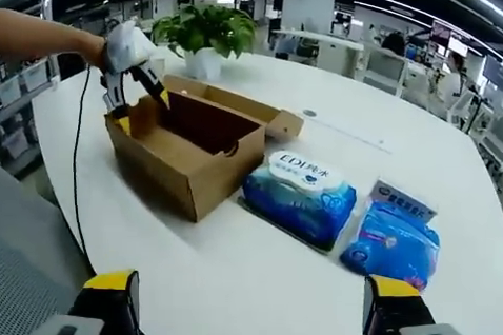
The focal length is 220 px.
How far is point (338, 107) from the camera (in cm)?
63.9
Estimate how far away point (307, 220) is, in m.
0.27
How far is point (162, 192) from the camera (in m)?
0.32
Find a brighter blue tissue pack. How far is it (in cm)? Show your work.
Location: (299, 194)
Opposite edges: (257, 169), (345, 221)
Span in pixels = sqrt((345 - 257)^2 + (221 - 169)^2) = 102 px
Real span ≈ 13.6 cm
Distance = focal length * real span / span in pixels = 220 * 13.6 / 102 = 29.3 cm
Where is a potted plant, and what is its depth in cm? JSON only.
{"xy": [210, 33], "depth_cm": 63.8}
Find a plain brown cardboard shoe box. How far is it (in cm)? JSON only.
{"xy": [196, 152], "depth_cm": 42.0}
